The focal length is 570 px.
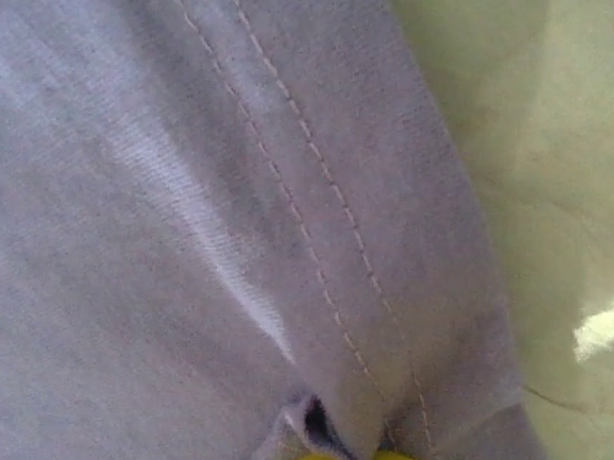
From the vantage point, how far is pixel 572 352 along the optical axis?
0.263 ft

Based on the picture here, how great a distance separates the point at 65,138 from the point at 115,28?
1.7 cm

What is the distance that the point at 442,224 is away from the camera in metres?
0.076

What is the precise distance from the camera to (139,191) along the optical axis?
0.081 metres

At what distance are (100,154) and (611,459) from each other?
9.0 centimetres

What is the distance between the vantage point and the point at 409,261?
0.254ft

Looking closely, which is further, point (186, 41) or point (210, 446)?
point (210, 446)

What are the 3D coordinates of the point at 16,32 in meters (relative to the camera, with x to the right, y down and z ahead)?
(-0.038, -0.026, 0.079)

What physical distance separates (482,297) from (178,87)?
4.9 cm

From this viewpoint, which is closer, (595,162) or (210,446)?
(595,162)

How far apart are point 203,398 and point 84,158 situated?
0.041 metres

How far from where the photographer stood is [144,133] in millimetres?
77

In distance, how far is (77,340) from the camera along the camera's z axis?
0.093m

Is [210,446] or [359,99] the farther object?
[210,446]

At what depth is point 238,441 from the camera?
0.308 feet

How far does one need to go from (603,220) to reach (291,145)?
0.140 ft

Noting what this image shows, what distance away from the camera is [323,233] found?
0.260 feet

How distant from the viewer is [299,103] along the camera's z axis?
74 millimetres

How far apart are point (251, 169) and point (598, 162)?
0.045 meters

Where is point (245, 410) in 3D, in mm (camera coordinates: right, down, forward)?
(-10, 29, 92)

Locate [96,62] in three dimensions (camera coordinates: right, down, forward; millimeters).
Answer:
(-27, -22, 77)
